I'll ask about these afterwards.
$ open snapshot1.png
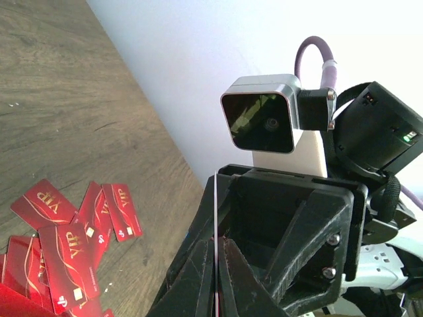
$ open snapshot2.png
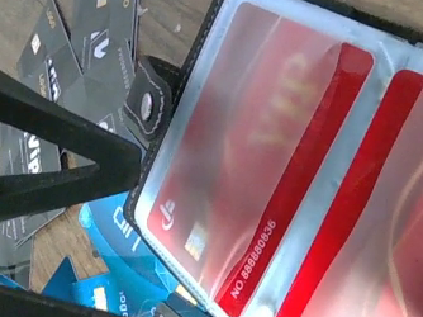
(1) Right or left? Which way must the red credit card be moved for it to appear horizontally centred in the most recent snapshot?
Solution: left
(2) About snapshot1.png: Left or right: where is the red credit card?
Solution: left
